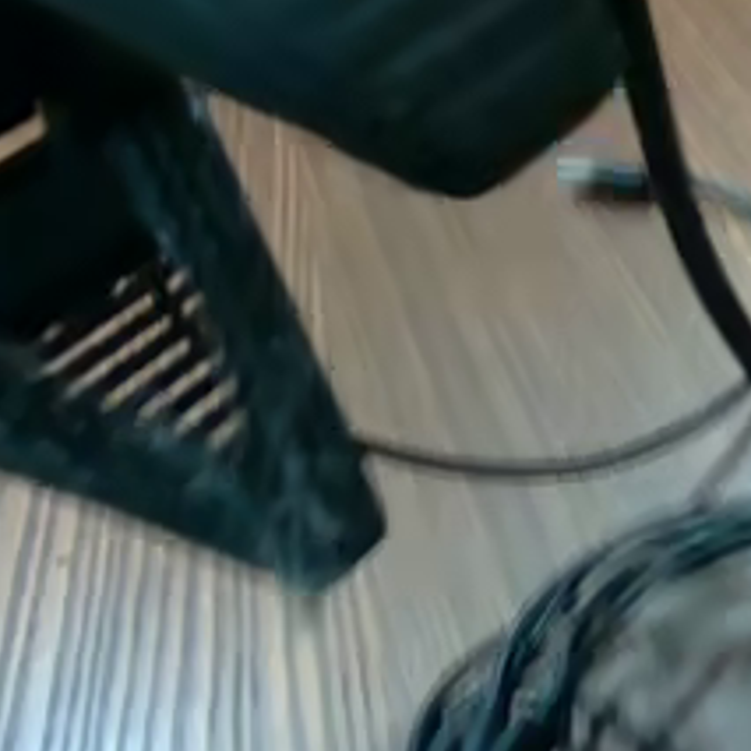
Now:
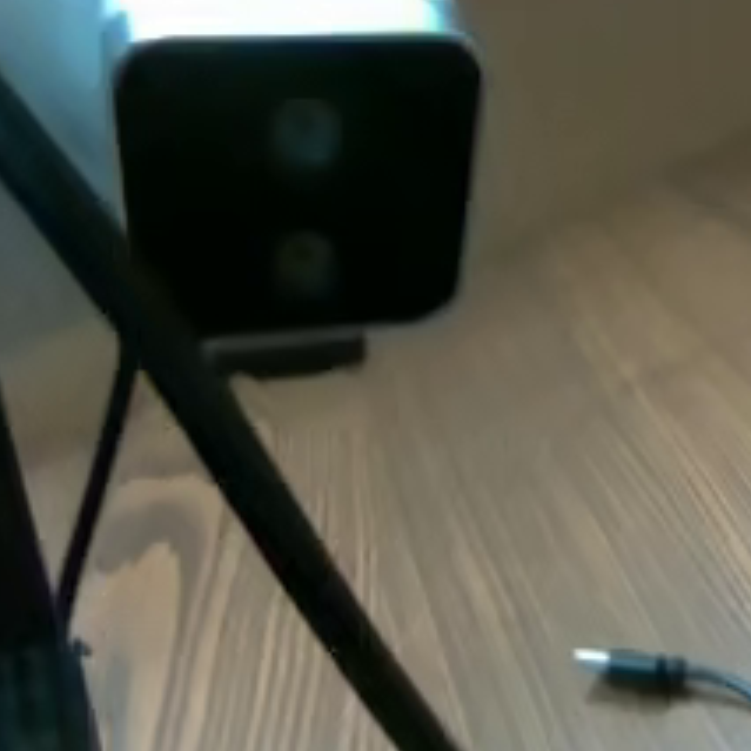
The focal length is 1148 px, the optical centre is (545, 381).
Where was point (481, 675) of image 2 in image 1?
[407, 233]
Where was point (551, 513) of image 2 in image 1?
hidden
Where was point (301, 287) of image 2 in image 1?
moved
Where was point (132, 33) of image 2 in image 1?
moved
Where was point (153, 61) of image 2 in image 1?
moved
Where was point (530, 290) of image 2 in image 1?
out of view
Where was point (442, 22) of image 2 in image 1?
moved
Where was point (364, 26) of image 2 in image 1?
out of view
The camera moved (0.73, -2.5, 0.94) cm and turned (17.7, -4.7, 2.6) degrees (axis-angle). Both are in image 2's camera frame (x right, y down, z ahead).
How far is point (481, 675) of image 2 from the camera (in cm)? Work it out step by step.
In image 1: (407, 233)
Lens distortion: small
With the camera's turn undone = (407, 233) rotated by (-17.7, 4.7, -2.6) degrees = (503, 595)
Shift in y = 595 - 675 = -80 px
Pixels from centre = 595 - 381 = 214 px
Depth = (focal length * move down - pixels from centre * move ahead) / shift = (1148 * (-2.5) - 214 * 0.94) / (-80) = (-2870 - 201.16) / (-80) = -3071.16 / (-80) = 38.4 cm
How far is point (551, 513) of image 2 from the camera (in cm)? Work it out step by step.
In image 1: hidden, so can't triangulate
Estimated depth ≈ 44.6 cm
